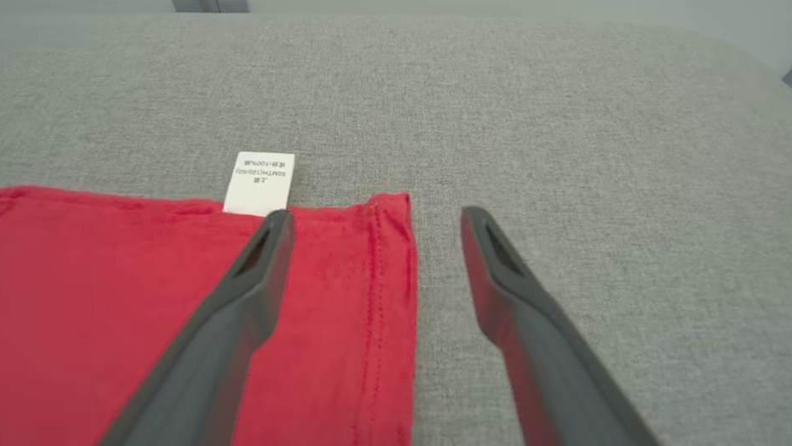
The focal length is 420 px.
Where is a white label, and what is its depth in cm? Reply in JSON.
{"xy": [260, 182], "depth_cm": 18.6}
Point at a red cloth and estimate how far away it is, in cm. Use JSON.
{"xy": [32, 325], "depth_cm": 15.3}
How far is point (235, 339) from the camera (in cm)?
7.2
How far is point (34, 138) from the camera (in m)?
0.214
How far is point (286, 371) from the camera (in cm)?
14.5
